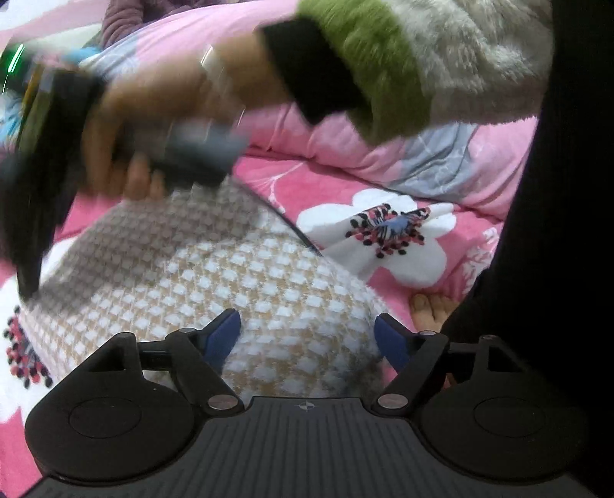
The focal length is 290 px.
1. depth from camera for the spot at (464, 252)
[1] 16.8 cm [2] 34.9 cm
2
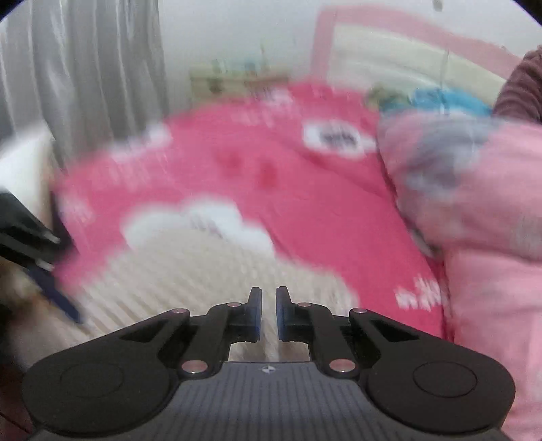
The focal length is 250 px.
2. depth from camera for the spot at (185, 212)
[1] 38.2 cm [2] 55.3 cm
1
